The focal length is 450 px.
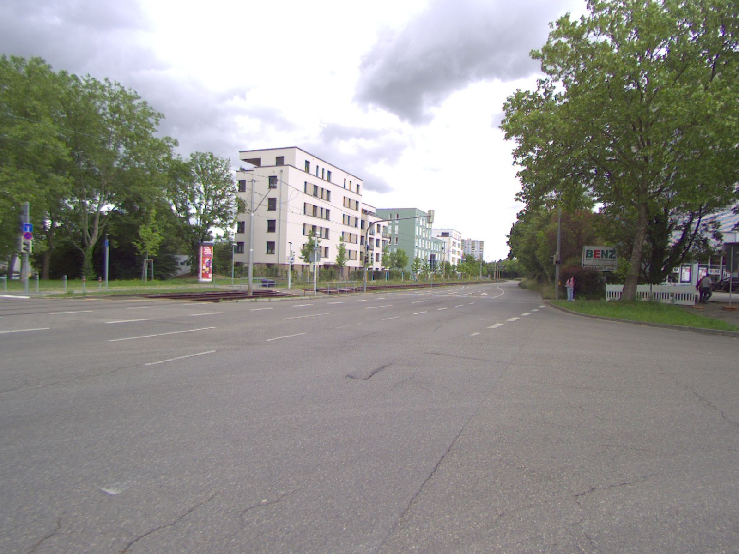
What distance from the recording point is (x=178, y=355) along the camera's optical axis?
7.27 metres

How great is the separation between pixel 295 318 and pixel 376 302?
8.23 meters

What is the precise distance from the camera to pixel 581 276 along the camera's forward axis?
3079 cm

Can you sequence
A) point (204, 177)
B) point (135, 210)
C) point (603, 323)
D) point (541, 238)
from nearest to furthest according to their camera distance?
point (603, 323) < point (541, 238) < point (135, 210) < point (204, 177)

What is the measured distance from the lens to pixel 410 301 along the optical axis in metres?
22.6

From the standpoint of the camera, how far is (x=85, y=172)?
1901 inches

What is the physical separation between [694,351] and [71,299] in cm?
2101

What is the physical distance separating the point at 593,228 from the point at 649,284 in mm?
5589

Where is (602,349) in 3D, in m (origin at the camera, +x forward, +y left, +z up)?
(9.14, -4.55, -1.38)

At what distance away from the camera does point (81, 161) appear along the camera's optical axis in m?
40.4

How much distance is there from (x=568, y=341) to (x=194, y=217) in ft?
183

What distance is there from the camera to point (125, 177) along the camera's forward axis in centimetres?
4416

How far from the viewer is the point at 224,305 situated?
57.0 ft

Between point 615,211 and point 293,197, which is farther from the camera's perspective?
point 293,197

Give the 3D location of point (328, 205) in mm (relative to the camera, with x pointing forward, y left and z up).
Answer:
(72528, 6714, 11020)

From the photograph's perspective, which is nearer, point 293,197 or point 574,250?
point 574,250

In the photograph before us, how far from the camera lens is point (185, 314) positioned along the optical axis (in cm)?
1377

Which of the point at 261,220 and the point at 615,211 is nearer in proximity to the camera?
the point at 615,211

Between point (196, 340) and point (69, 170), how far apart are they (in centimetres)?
4018

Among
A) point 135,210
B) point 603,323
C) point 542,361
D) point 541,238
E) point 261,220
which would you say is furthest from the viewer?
point 261,220

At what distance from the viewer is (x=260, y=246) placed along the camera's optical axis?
62.1 metres

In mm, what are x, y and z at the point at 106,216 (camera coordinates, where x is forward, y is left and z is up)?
(51990, 30873, 6786)

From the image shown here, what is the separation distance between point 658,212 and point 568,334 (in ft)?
77.2
